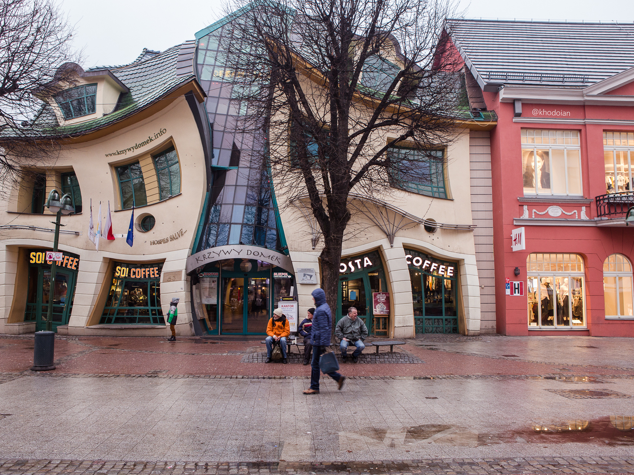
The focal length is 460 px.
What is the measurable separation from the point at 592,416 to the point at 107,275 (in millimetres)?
16674

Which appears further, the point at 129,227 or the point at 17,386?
the point at 129,227

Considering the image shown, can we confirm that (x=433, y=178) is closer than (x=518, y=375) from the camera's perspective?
No

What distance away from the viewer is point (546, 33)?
22.0 m

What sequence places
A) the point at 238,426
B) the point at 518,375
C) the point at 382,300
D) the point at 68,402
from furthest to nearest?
the point at 382,300 → the point at 518,375 → the point at 68,402 → the point at 238,426

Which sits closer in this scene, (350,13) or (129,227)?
(350,13)

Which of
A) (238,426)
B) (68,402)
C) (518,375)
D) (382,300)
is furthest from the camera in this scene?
(382,300)

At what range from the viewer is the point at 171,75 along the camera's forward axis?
18.5 m

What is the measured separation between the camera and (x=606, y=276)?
712 inches

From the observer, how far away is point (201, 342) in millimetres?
15075

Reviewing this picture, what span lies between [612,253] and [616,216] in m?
1.47

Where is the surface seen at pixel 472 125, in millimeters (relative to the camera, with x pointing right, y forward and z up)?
(6208, 18438, 4475)

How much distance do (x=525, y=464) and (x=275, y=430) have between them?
285 cm

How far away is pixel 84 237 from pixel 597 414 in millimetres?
17534

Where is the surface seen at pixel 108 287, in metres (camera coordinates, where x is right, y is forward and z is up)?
(-8.31, 17.99, -1.98)

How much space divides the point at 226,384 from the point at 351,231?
9246 mm

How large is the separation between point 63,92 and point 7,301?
8518 millimetres

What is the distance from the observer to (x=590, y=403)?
24.5 ft

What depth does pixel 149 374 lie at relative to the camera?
955 centimetres

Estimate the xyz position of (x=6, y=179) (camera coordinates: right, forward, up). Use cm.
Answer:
(-1214, 1752, 227)

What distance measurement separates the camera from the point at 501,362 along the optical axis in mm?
11774

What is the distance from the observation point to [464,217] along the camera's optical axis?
60.2 feet

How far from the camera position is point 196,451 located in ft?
16.3
